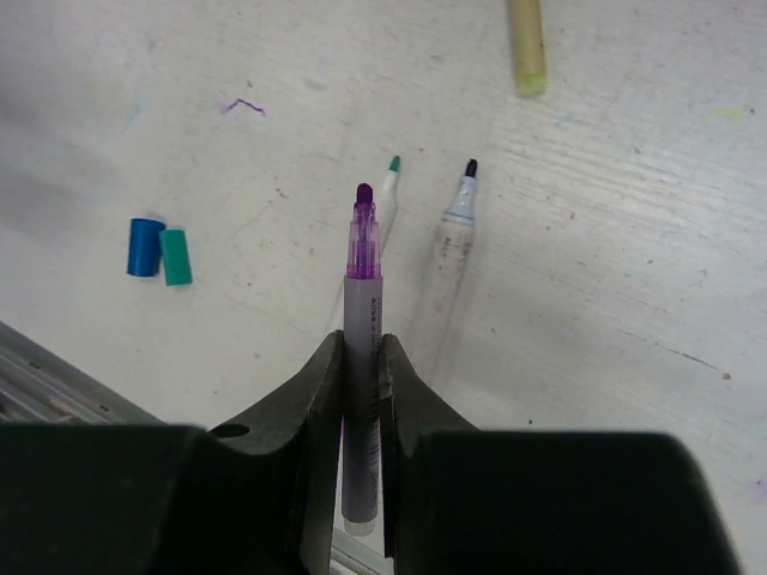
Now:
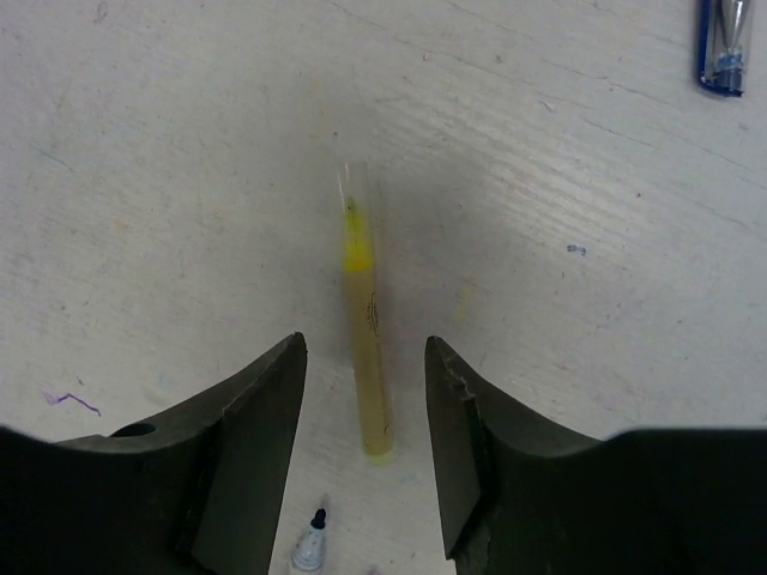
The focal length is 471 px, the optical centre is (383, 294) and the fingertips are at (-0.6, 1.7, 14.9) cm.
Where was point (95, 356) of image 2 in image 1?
[262, 54]
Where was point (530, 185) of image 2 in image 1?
out of view
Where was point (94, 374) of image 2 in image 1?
[261, 72]
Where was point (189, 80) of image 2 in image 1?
out of view
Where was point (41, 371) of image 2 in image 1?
[216, 82]
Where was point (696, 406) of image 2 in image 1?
out of view
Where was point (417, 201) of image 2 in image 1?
out of view
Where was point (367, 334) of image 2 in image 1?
out of view
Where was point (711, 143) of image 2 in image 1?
out of view
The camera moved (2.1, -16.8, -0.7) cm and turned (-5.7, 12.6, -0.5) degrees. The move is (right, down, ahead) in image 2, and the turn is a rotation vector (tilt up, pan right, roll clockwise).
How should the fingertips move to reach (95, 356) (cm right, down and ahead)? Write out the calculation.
Same point in image 1: (262, 54)
Lens distortion: small
Corrected for the turn = (262, 54) rotated by (5.7, -12.6, 0.5) degrees = (134, -36)
Parallax in y = -36 - 356 = -392 px
Pixels from centre = -36 - 294 = -330 px
Depth = (focal length × move down - pixels from centre × move ahead) / parallax = (471 × (-16.8) - (-330) × (-0.7)) / (-392) = (-7912.8 - 231) / (-392) = -8143.8 / (-392) = 20.8 cm
Right of the camera ≈ -12.9 cm
Down from the camera ≈ 2.8 cm
Offset = (right, down, depth) - fingertips = (-12.9, 2.8, 20.8) - (-0.6, 1.7, 14.9) = (-12.3, 1.1, 5.9) cm
Would closing now pinch that exact spot? no
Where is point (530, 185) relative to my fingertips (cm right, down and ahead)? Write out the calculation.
Same point in image 1: out of view, so can't triangulate
Depth ≈ 16.7 cm
Right of the camera = (x - centre x) × depth / focal length = (530 - 383) × 16.7 / 471 = 5.2 cm
Down from the camera = (y - centre y) × depth / focal length = (185 - 294) × 16.7 / 471 = -3.9 cm
Offset = (right, down, depth) - fingertips = (5.2, -3.9, 16.7) - (-0.6, 1.7, 14.9) = (5.8, -5.6, 1.8) cm
Would closing now pinch that exact spot? no
